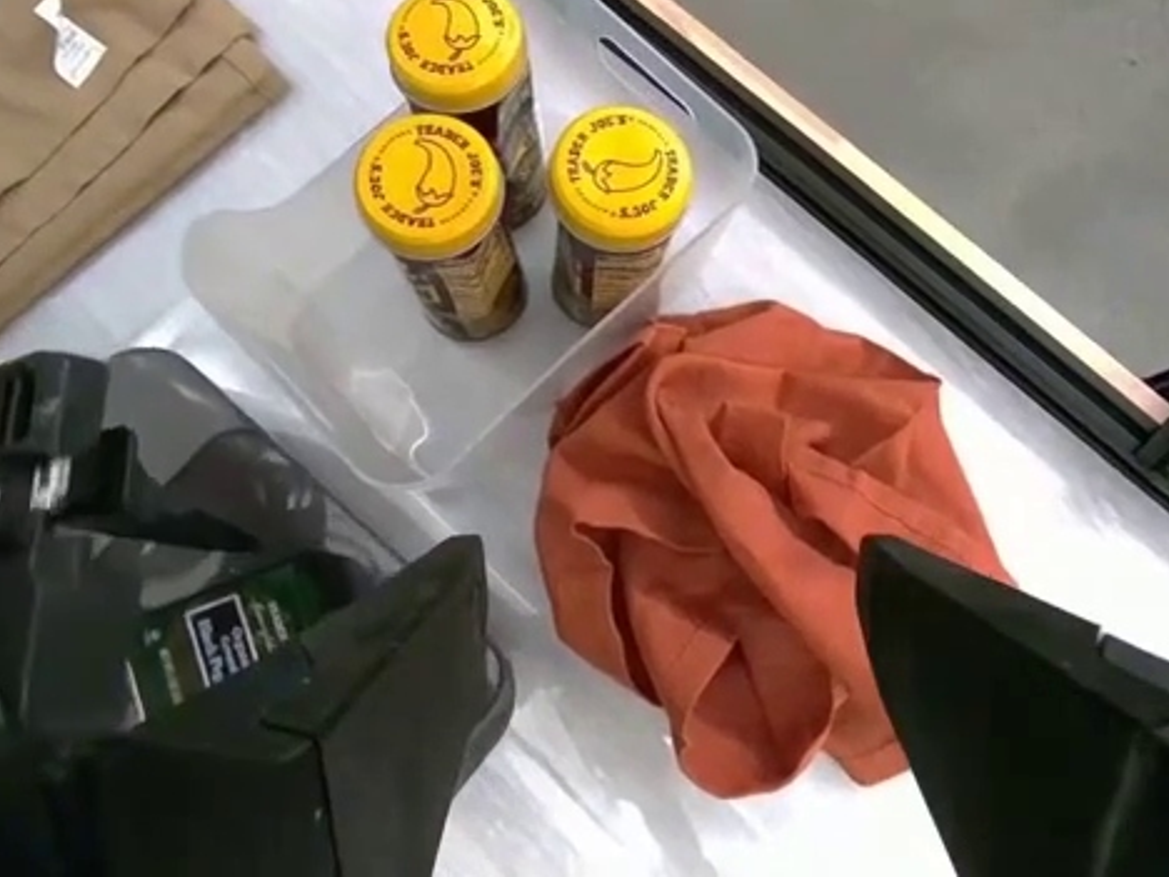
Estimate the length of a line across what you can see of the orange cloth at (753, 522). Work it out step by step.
Actual size: about 20.1 cm
Edge pixels: (677, 319), (847, 772)
Size in pixels = sqrt((847 - 677)^2 + (772 - 319)^2) = 484 px
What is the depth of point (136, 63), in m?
0.400
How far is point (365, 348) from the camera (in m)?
0.375
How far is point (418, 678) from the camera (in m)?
0.078
